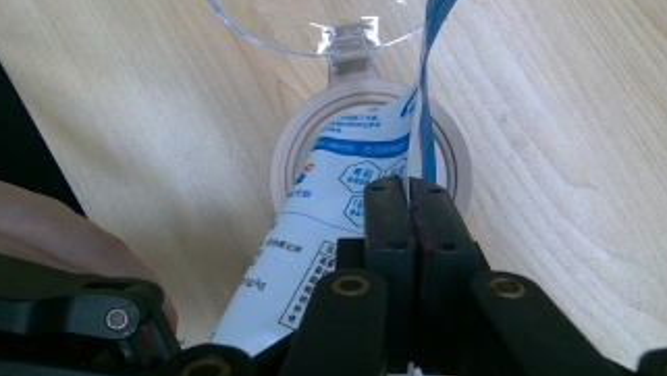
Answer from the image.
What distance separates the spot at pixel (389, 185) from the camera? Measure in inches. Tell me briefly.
From the viewpoint of this photo, the spot at pixel (389, 185) is 4.6 inches away.

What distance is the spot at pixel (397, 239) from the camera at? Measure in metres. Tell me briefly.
From the lens, the spot at pixel (397, 239) is about 0.083 metres away.

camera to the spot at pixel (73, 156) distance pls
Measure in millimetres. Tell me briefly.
Along the camera's viewing axis, the spot at pixel (73, 156) is 281 millimetres out.

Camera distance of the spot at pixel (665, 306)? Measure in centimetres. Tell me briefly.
Relative to the camera, the spot at pixel (665, 306) sits at a depth of 24.8 centimetres.

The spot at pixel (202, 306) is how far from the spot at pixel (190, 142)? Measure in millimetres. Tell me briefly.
Between the spot at pixel (190, 142) and the spot at pixel (202, 306), the distance is 97 millimetres.

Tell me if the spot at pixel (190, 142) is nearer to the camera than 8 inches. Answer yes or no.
no

